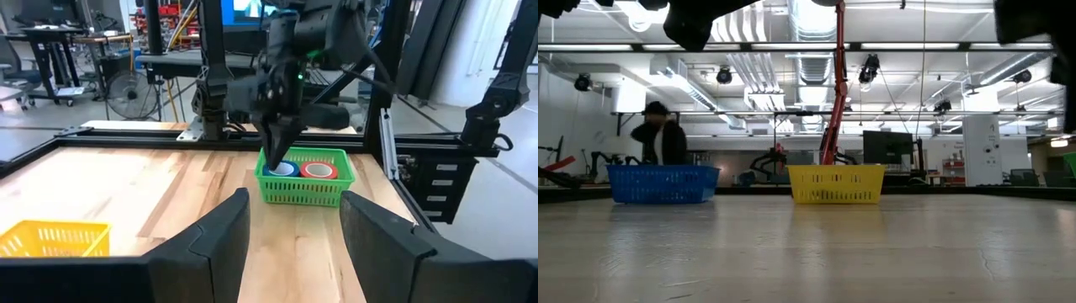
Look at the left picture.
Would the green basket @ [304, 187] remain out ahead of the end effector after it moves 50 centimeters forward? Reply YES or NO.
NO
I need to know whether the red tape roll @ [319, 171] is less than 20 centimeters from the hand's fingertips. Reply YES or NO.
NO
